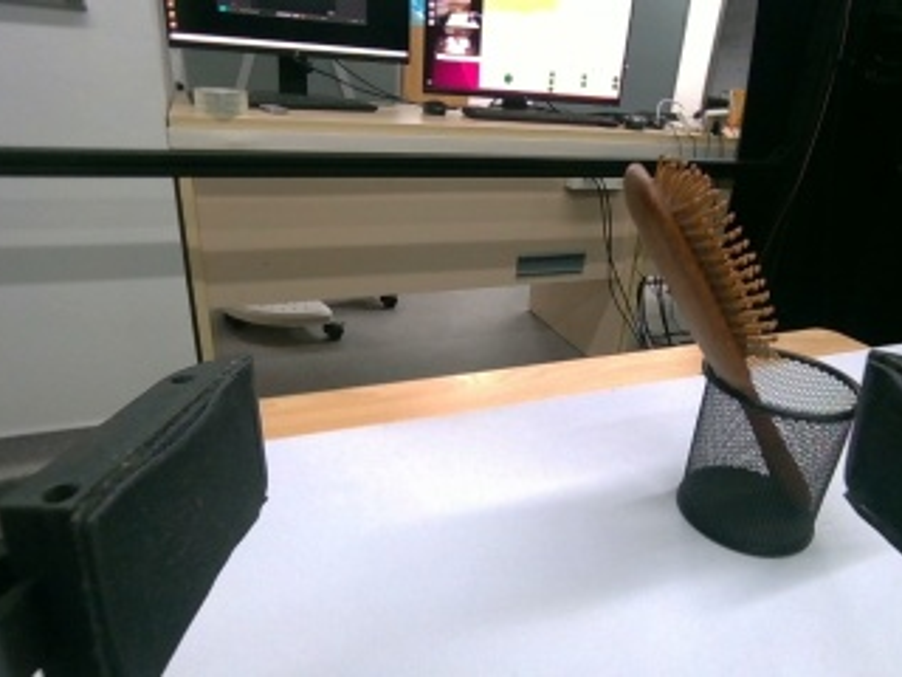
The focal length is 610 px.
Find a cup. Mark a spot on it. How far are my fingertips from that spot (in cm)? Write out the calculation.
Where the fingertips would meet: pixel (541, 379), depth: about 11.4 cm
Cup: pixel (739, 503), depth: about 35.2 cm
Forward = object depth - fingertip depth = 35.2 - 11.4 = 23.8 cm
Right of the fingertips: about 13.5 cm
Down from the fingertips: about 8.8 cm
Total distance = sqrt(forward^2 + right^2 + down^2) = sqrt(23.8^2 + 13.5^2 + 8.8^2) = 28.7 cm
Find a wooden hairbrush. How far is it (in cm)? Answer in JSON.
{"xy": [697, 246], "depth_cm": 29.3}
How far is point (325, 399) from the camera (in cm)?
52.0
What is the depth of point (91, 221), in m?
1.212
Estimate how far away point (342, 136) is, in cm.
130.7
